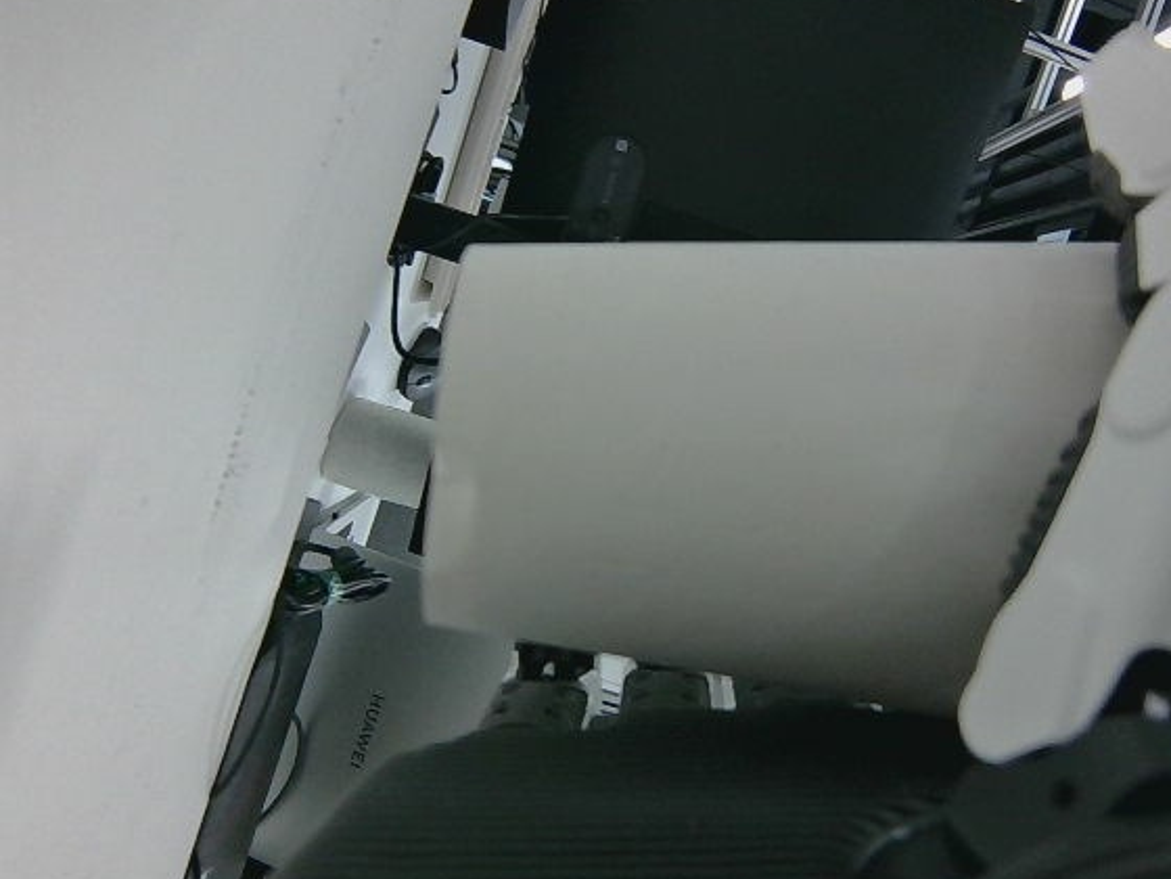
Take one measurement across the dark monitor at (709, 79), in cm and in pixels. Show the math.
Actual size ≈ 32.1 cm
Endpoints: (536, 42), (982, 138)
Apparent size = √((982 − 536)² + (138 − 42)²) = 456 px
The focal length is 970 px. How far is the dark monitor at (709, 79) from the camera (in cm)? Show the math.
Distance from the camera = focal length × actual size / apparent size = 970 × 32.1 / 456 = 68.3 cm
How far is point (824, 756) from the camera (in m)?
0.094
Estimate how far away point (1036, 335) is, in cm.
10.9
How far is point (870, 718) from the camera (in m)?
0.101
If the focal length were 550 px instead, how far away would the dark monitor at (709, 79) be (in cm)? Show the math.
Distance from the camera = focal length × actual size / apparent size = 550 × 32.1 / 456 = 38.7 cm
